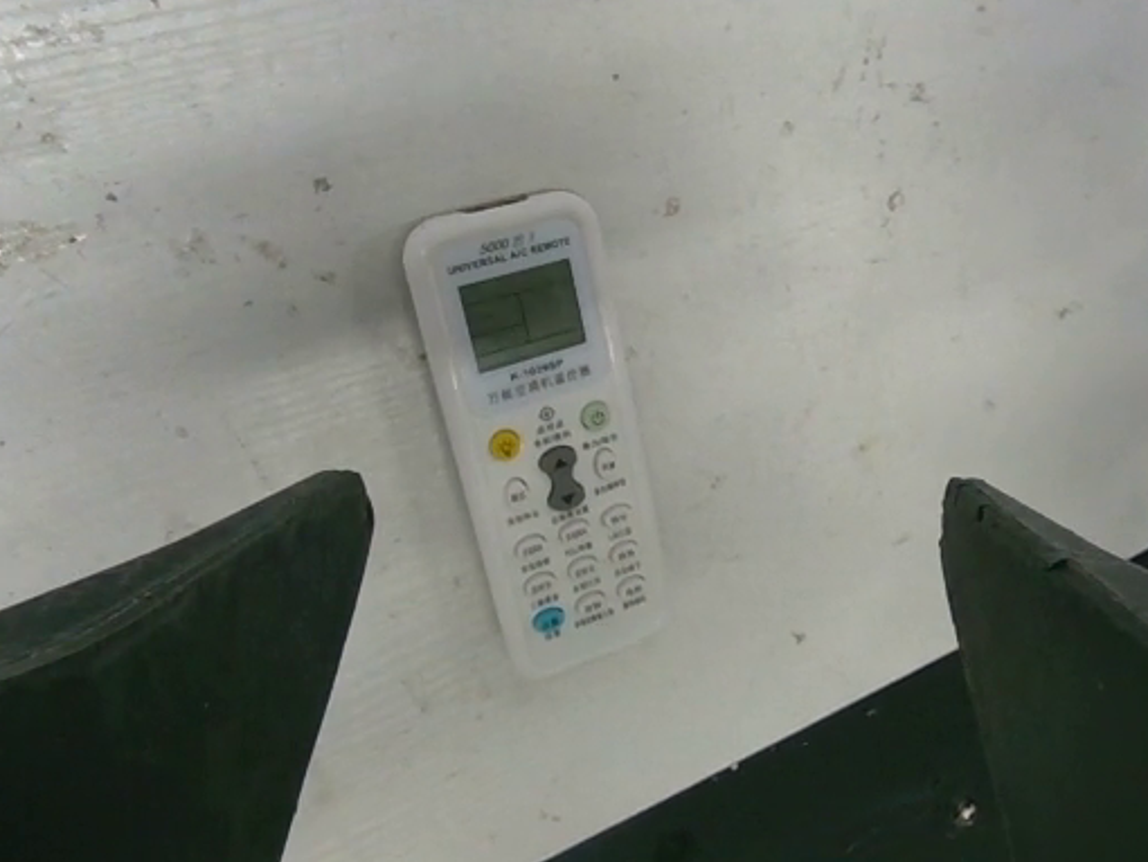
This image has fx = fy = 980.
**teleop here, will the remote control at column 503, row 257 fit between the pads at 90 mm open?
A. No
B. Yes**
B

